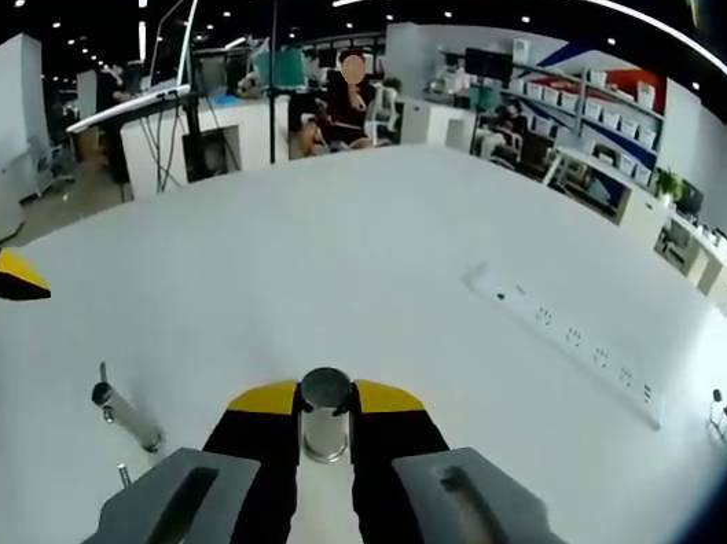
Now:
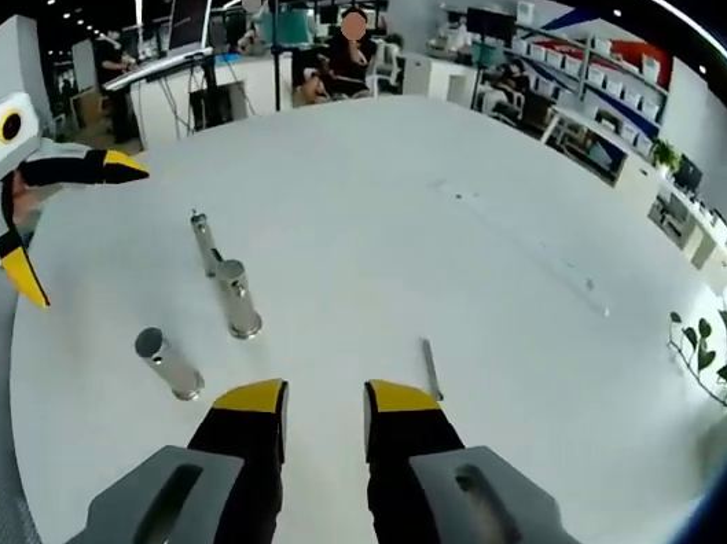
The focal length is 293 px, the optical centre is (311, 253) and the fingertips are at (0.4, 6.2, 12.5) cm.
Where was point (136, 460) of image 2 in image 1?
out of view
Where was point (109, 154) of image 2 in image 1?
[1, 257]
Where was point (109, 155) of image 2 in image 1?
[0, 260]
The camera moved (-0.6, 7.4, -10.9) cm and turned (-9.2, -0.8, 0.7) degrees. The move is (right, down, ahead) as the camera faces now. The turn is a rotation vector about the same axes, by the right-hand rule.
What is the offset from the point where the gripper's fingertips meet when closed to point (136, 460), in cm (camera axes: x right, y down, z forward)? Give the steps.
In image 1: out of view, so can't triangulate
Depth by eye ≈ 13.2 cm
Right of the camera ≈ -11.7 cm
Down from the camera ≈ 13.9 cm
Offset = (right, down, depth) - fingertips = (-11.7, 13.9, 13.2) - (0.4, 6.2, 12.5) = (-12.1, 7.7, 0.7) cm
Between the fingers? no
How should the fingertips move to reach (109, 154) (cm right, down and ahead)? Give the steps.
In image 1: (1, 257)
Lens distortion: too large to triangulate
Depth by eye ≈ 20.8 cm
Right of the camera ≈ -18.4 cm
Down from the camera ≈ -9.0 cm
Offset = (right, down, depth) - fingertips = (-18.4, -9.0, 20.8) - (0.4, 6.2, 12.5) = (-18.8, -15.2, 8.3) cm
Between the fingers? no
